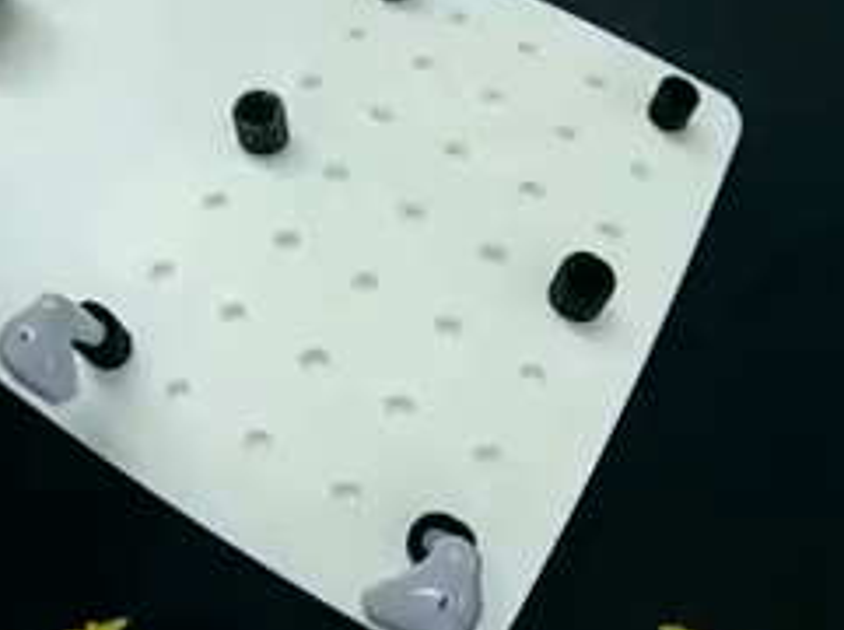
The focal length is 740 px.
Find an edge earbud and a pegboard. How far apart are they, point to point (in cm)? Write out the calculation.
Edge earbud: at (429, 600), depth ~ 10.5 cm
Pegboard: at (341, 180), depth ~ 16.4 cm
Difference across the image ~ 7.8 cm
Depth difference = 16.4 - 10.5 = 5.9 cm
Distance = sqrt(difference across the image**2 + depth difference**2) = sqrt(7.8**2 + 5.9**2) = 9.8 cm
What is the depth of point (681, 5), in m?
0.200
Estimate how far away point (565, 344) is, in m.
0.153
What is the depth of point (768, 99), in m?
0.189
